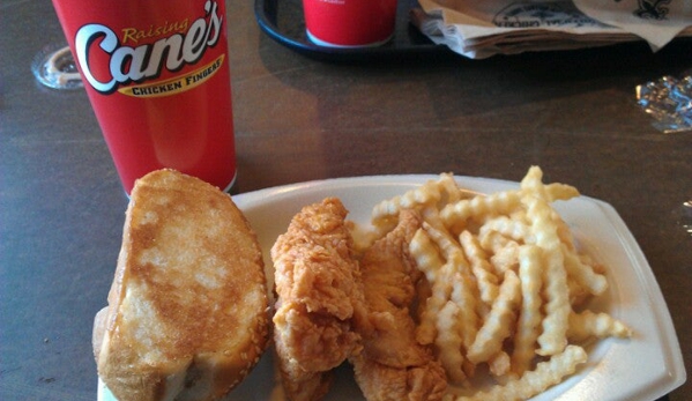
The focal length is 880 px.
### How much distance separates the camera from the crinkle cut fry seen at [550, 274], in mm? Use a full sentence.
The camera sees the crinkle cut fry seen at [550, 274] at a depth of 430 mm.

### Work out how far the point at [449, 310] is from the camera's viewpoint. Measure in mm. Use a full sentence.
The point at [449, 310] appears at a camera distance of 427 mm.

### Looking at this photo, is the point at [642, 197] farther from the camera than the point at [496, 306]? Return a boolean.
true

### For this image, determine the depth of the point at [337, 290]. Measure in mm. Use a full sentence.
The point at [337, 290] appears at a camera distance of 399 mm.

